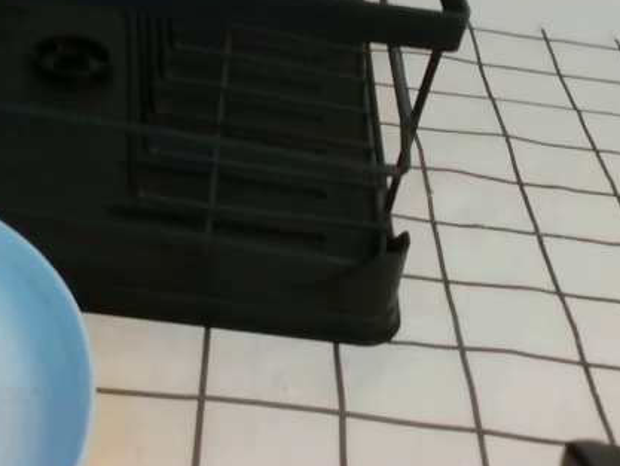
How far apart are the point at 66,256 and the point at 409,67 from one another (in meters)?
0.273

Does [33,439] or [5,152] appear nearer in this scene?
[33,439]

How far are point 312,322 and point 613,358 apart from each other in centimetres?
12.8

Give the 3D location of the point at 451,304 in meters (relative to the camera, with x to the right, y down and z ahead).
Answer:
(0.059, 0.030, 0.381)

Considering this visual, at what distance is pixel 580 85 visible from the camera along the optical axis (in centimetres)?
55.4

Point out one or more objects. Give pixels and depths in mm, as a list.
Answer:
- rack (165, 110): 434 mm

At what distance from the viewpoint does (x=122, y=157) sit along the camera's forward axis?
0.389 m

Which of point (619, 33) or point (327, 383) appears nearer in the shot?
point (327, 383)

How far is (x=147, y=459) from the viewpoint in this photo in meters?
0.289

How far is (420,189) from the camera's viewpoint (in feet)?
1.453

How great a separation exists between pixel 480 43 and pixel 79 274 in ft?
1.098

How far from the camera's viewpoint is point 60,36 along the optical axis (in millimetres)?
456

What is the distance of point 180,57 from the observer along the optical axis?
471 mm

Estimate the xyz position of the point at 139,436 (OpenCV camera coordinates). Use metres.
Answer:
(-0.057, 0.068, 0.295)

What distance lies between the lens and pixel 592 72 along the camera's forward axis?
0.570m

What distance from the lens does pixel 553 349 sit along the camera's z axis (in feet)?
1.227

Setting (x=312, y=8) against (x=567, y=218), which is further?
(x=567, y=218)

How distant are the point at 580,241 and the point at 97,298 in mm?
232
